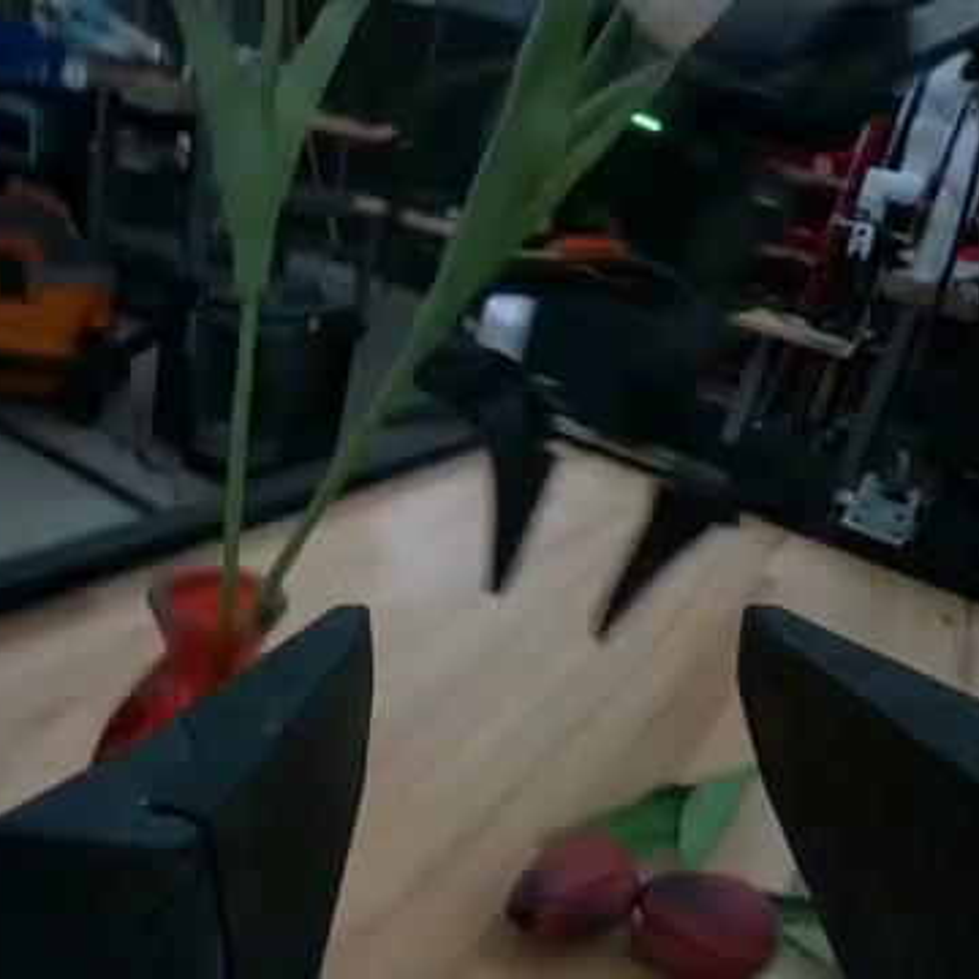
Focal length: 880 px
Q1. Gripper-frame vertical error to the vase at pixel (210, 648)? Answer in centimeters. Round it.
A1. 6 cm down

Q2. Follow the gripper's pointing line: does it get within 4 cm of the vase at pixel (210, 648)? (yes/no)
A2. no

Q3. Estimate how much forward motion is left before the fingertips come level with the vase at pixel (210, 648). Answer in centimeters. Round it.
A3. 11 cm

